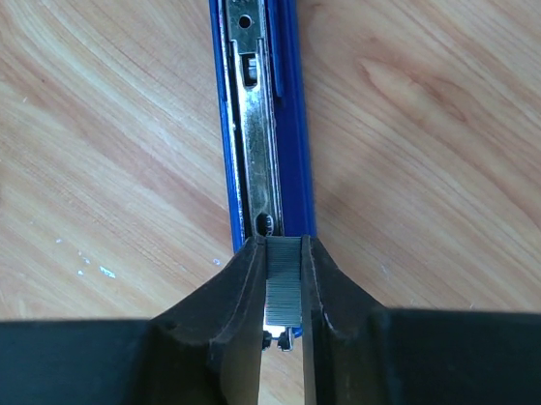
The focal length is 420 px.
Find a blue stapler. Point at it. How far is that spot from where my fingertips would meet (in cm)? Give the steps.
Where the fingertips would meet: pixel (264, 249), depth ~ 14.9 cm
Blue stapler: pixel (253, 3), depth ~ 13.8 cm
Ahead = object depth - fingertip depth = 13.8 - 14.9 = -1.1 cm
Right of the fingertips ~ -0.3 cm
Down from the fingertips ~ -8.3 cm
Distance = sqrt(ahead**2 + right**2 + down**2) = sqrt((-1.1)**2 + (-0.3)**2 + (-8.3)**2) = 8.4 cm
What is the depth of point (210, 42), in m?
0.167
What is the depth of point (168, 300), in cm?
19.6
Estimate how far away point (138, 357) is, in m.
0.033
